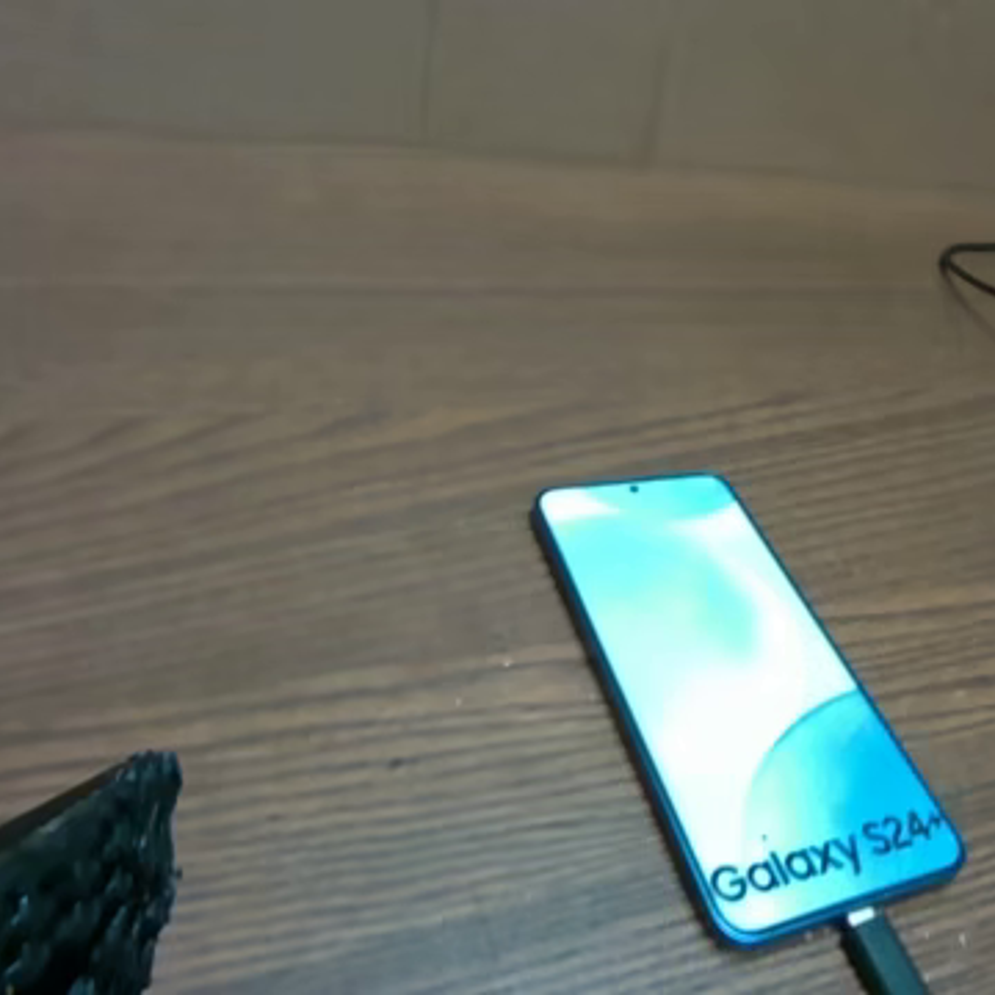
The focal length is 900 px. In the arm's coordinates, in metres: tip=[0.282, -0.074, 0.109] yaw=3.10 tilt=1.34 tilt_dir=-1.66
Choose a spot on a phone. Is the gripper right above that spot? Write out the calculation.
Phone: at (813, 830)
Where the gripper would land: below the picture
Gap right in the picture ~ 0.074 m
Gap up in the picture ~ 0.070 m
Picture right, in the arm's axes = (cos(yaw), sin(yaw)) = (cos(3.10), sin(3.10)) = (-0.999, 0.042)
Picture up, in the arm's axes = (-sin(yaw), cos(yaw)) = (-0.042, -0.999)
Move = gap right * picture right + gap up * picture up = 0.074 * (-0.999, 0.042) + 0.070 * (-0.042, -0.999) = (-0.077, -0.067) m
Goal = tip + move = (0.282, -0.074) + (-0.077, -0.067) = (0.205, -0.141) m
Distance to move = sqrt((-0.077)**2 + (-0.067)**2) = 0.102 m
Lined up (within 0.02 m)? 0.102 >= 0.02, so no
